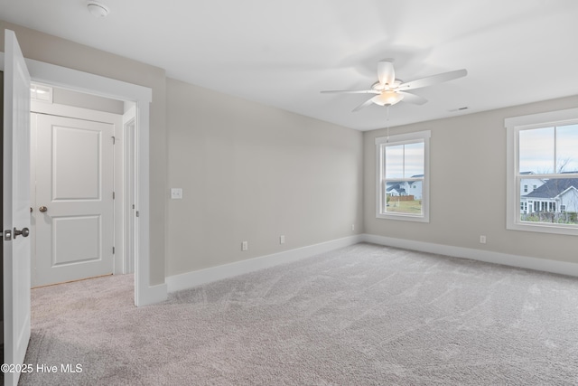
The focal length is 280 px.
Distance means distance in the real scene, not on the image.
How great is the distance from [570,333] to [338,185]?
377cm

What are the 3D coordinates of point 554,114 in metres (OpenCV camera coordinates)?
(3.75, -1.11, 3.96)

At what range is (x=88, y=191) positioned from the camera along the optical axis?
12.1ft

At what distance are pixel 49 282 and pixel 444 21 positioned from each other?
191 inches

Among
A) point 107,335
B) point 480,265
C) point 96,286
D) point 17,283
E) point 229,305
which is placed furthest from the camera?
point 480,265

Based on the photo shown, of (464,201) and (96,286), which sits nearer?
(96,286)

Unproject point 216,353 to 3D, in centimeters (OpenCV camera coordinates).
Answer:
(-53, 117, 204)

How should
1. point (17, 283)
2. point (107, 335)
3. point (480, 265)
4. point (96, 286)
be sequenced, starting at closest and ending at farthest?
point (17, 283)
point (107, 335)
point (96, 286)
point (480, 265)

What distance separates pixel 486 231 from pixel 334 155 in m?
2.86

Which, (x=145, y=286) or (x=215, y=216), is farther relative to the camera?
(x=215, y=216)

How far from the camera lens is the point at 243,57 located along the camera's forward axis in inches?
108

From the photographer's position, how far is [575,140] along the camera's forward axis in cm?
392

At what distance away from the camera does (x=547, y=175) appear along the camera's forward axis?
4.08 m

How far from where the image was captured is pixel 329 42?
245 centimetres

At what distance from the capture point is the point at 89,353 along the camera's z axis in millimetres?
2043

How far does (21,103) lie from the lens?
185 cm

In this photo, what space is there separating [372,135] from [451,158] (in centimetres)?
166

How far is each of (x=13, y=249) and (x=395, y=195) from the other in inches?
224

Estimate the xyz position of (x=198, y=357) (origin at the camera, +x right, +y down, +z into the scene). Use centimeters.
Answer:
(-64, 117, 200)

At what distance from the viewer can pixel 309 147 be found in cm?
498

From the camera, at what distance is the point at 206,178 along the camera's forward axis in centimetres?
354

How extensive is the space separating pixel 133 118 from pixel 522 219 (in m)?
5.84

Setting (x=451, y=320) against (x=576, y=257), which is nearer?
(x=451, y=320)
